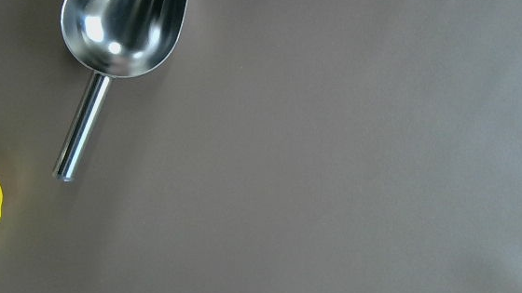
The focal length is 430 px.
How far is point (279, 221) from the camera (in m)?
0.423
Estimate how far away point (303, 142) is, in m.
0.411
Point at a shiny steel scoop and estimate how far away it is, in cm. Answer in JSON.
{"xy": [125, 4], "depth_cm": 37.1}
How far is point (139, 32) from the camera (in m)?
0.372
